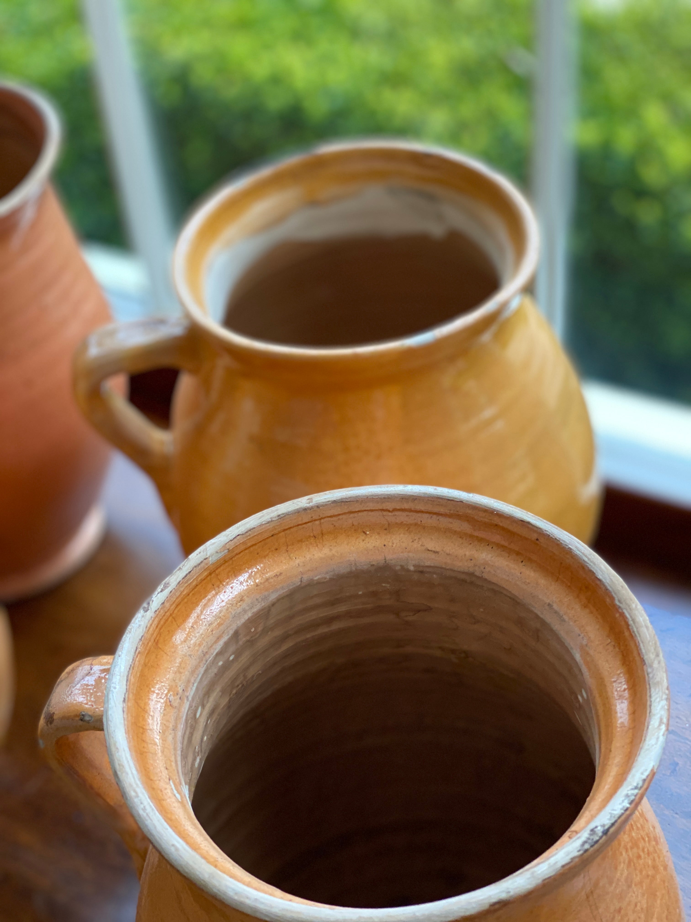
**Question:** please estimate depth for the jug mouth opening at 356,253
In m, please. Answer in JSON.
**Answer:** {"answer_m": 0.691}

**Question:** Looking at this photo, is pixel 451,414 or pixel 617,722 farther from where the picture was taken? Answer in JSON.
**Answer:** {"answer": "pixel 451,414"}

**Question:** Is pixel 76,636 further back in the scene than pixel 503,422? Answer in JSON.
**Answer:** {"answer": true}

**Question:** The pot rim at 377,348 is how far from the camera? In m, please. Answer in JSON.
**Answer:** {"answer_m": 0.545}

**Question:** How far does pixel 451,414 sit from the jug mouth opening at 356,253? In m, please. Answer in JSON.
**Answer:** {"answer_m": 0.146}

